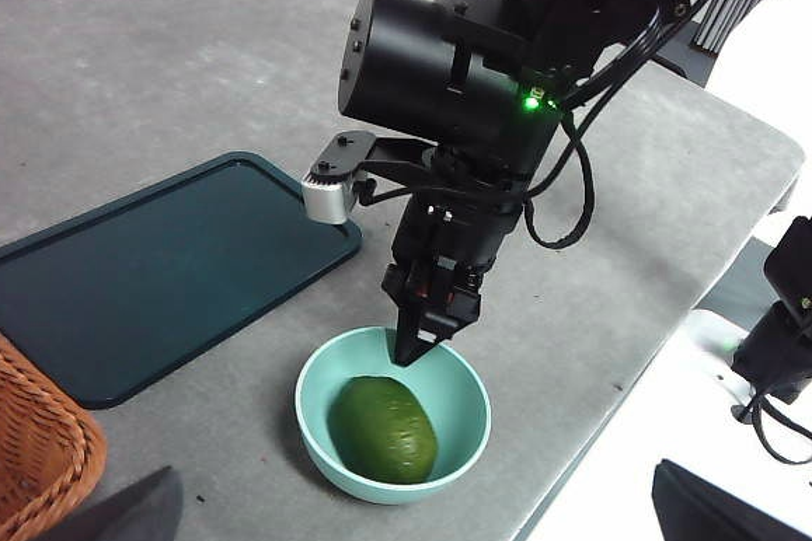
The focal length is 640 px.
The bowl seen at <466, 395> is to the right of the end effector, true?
yes
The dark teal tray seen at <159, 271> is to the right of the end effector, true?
no
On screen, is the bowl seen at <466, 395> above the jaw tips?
yes
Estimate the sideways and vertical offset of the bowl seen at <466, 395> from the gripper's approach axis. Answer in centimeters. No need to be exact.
right: 3 centimeters; down: 12 centimeters
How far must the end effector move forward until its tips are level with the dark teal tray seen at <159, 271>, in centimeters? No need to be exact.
36 centimeters
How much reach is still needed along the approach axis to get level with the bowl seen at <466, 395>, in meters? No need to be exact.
0.27 meters
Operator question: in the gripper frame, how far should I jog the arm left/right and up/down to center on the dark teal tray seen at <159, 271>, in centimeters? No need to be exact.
left: 20 centimeters; down: 6 centimeters
